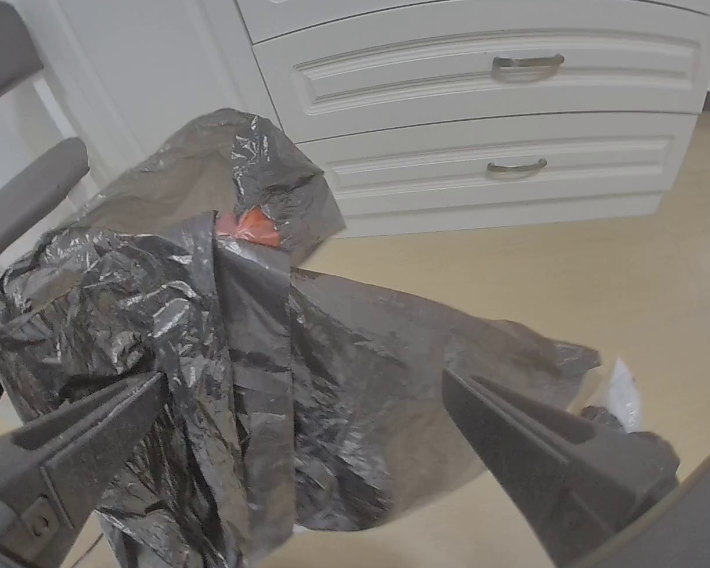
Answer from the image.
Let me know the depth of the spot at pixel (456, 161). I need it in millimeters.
496
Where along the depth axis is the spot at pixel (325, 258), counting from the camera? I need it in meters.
0.677
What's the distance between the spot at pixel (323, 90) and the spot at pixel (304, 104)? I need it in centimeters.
4.1
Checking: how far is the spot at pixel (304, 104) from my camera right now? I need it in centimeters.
41.9
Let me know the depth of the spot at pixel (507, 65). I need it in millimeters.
340
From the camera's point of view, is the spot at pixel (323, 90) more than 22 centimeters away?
Yep
